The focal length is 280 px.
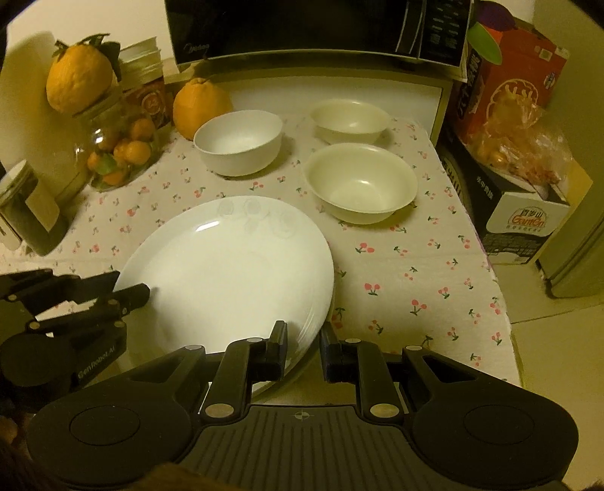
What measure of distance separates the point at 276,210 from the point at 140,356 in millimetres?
151

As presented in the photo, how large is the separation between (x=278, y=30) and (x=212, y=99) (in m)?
0.14

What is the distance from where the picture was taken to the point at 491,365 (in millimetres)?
187

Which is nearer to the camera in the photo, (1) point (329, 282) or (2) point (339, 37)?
(1) point (329, 282)

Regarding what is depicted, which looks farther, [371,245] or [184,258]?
[371,245]

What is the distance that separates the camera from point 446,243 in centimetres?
26.1

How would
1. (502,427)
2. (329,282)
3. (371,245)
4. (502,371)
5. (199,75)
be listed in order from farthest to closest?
(199,75)
(371,245)
(502,371)
(329,282)
(502,427)

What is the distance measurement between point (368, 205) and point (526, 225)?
47.5 cm

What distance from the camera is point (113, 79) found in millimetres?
261

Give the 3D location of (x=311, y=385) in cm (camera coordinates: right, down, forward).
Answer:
(0.6, 8.8, 18.8)

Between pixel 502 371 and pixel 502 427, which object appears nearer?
pixel 502 427

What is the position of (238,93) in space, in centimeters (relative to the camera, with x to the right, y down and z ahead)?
(-10.9, -28.3, 41.0)

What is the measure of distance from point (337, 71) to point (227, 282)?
15.05 inches

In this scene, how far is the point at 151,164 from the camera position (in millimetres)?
347

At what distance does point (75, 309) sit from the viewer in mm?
218

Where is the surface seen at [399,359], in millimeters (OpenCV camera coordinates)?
(32, 33, 87)

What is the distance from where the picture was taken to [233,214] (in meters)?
0.24

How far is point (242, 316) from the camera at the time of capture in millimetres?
187

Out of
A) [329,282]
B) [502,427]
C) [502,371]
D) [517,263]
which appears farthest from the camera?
[517,263]

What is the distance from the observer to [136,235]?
27.4 cm

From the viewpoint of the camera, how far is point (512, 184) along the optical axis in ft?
1.47

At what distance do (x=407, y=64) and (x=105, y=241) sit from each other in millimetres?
534

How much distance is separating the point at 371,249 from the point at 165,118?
0.39 m
